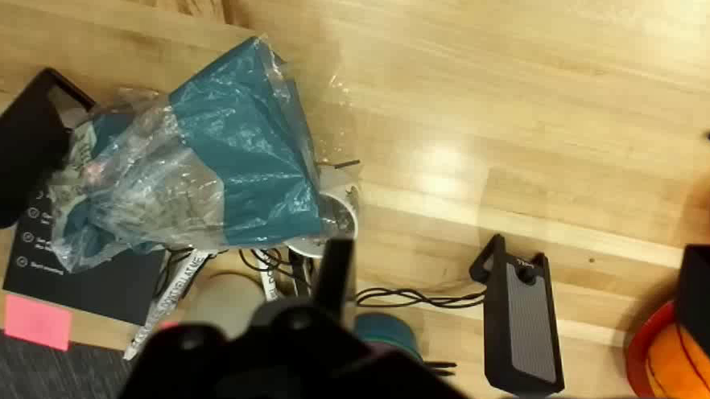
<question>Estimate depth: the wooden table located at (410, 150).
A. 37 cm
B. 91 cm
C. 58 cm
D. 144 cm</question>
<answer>C.</answer>
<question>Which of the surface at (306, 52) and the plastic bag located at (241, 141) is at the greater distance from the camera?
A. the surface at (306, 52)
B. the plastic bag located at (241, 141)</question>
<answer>A.</answer>
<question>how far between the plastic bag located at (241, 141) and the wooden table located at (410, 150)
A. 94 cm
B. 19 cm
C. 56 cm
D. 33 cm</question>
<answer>B.</answer>
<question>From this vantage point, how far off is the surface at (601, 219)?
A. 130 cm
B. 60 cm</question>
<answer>B.</answer>
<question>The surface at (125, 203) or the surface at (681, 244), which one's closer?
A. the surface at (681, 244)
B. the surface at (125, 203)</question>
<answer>B.</answer>
